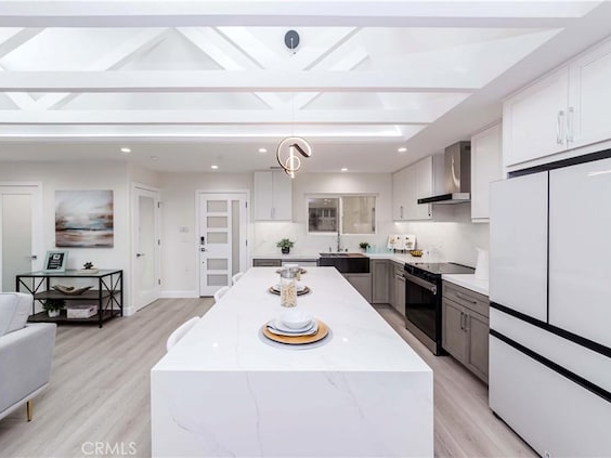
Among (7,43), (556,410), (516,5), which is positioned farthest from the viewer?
(7,43)

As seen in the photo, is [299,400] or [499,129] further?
[499,129]

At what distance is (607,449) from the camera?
1361 mm

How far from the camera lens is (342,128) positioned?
125 inches

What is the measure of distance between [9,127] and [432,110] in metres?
4.53

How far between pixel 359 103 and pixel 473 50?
143 cm

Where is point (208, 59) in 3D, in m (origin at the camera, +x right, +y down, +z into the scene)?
(-1.06, -1.85, 2.94)

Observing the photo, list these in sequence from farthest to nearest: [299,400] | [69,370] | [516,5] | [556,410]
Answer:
[69,370]
[556,410]
[516,5]
[299,400]

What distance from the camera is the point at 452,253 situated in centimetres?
396

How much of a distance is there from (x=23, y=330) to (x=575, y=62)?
3998 mm

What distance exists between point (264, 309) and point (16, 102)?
3192 millimetres

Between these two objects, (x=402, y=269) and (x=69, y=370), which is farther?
(x=402, y=269)

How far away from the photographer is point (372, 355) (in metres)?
1.18

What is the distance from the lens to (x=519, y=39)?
161 cm

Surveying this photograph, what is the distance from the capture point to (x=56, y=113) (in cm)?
242

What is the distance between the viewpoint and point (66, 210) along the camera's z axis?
427 centimetres

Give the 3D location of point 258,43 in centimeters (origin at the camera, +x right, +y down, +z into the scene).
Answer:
(-40, -155, 228)

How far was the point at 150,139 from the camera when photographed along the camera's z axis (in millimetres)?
3054

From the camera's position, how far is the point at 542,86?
1785mm

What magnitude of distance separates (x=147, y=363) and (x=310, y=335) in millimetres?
2418

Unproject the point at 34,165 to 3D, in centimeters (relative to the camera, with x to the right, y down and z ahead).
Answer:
(-437, -103, 426)

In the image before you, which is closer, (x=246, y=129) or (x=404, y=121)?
(x=404, y=121)

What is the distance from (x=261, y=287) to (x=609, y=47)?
2590 millimetres
